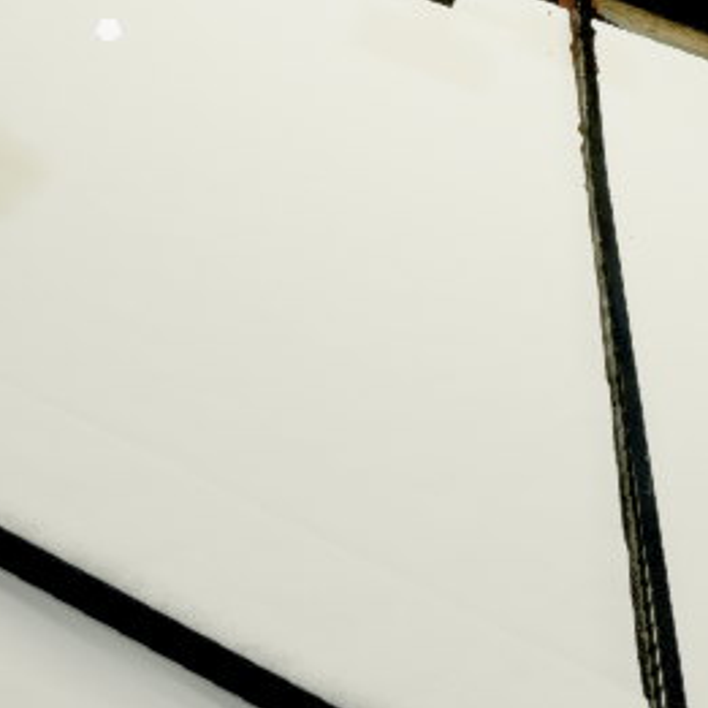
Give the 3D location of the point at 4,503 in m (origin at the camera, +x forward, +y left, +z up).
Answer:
(2.03, 0.83, -0.36)

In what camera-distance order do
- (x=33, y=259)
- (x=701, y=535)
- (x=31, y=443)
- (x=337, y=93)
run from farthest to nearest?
(x=337, y=93)
(x=701, y=535)
(x=33, y=259)
(x=31, y=443)

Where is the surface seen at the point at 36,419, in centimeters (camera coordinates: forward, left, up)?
(222, 83, -17)

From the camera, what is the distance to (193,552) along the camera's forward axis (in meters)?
2.17

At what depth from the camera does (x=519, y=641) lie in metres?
2.41

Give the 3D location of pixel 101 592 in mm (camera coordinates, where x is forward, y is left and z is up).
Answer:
(2122, 610, -561)

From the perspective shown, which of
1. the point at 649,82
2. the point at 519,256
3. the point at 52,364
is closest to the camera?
the point at 52,364

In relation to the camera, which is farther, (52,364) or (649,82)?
(649,82)

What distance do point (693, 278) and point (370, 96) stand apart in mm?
1589

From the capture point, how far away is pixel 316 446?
103 inches

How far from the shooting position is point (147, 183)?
3107 mm

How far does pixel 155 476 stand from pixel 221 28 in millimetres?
2771

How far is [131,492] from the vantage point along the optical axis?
2.21 meters

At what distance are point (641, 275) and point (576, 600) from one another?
1.74 m

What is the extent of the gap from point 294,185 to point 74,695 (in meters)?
2.06

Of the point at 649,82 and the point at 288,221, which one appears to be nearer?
the point at 288,221

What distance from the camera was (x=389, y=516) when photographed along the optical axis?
8.32 ft

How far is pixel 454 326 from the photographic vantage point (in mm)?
3228

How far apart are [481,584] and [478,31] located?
382cm

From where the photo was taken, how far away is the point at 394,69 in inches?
179

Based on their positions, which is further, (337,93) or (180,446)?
(337,93)

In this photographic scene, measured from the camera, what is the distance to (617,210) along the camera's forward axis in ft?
13.9

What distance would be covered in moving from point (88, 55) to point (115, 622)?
8.12ft
